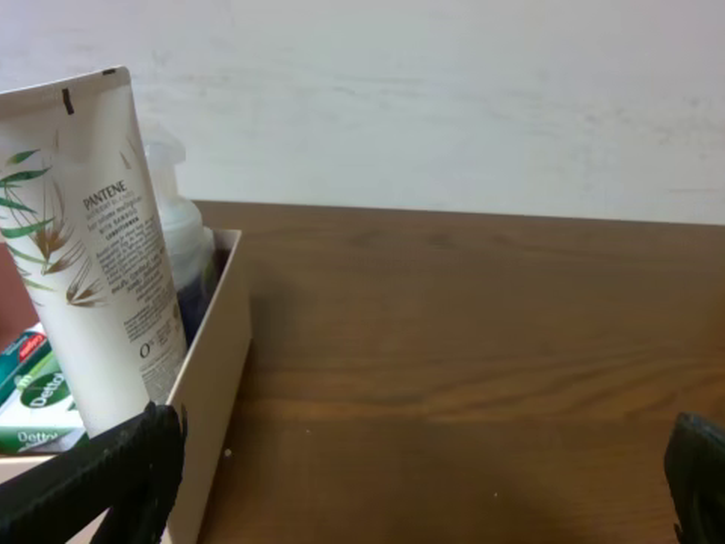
fingertips—the white tube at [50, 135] distance?
159 mm
I want to know how far the green soap pack at [37, 425] is from the camera.
261 mm
left or right to line up w/ the green soap pack at [37, 425]?
Left
